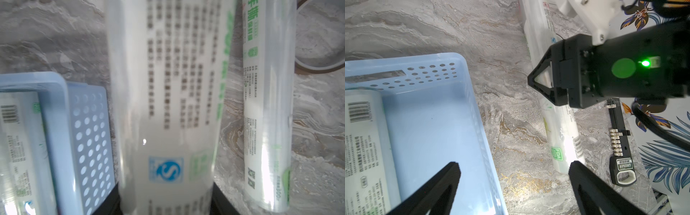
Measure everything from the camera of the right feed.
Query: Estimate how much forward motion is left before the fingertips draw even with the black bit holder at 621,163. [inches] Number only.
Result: 7.2
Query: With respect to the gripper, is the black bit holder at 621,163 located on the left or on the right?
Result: right
